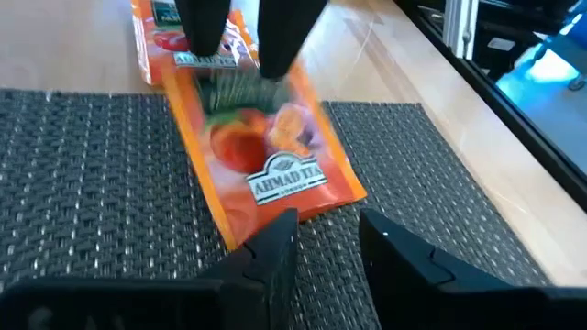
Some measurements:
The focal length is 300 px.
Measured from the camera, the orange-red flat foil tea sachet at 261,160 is 11.8 cm away.
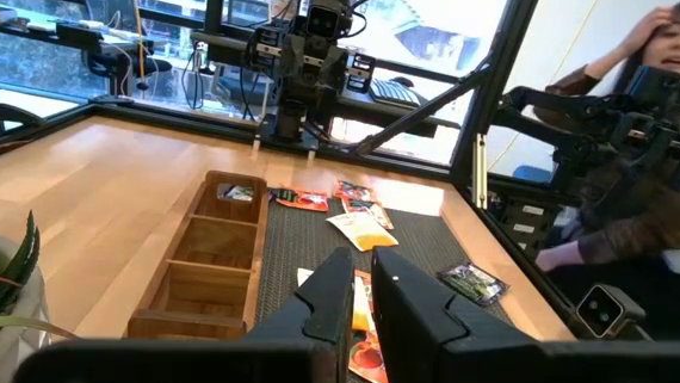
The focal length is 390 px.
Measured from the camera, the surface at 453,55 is 314.7 cm away.
